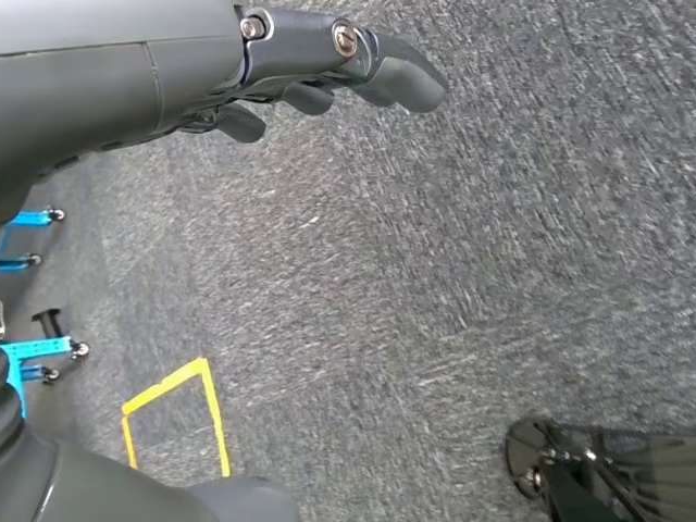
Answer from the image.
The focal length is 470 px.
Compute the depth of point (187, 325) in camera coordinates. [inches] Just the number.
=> 46.4
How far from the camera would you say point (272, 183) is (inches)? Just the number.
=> 38.6
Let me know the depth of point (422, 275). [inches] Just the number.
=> 28.8
